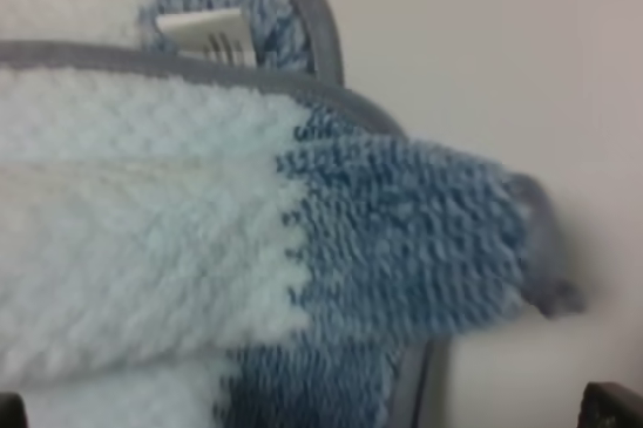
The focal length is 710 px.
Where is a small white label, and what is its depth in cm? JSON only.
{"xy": [209, 34], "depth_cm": 18.0}
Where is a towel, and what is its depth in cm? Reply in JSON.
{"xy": [136, 246], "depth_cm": 14.0}
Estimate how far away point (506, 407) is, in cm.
21.8
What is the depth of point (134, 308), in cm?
14.3
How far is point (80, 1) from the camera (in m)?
0.180
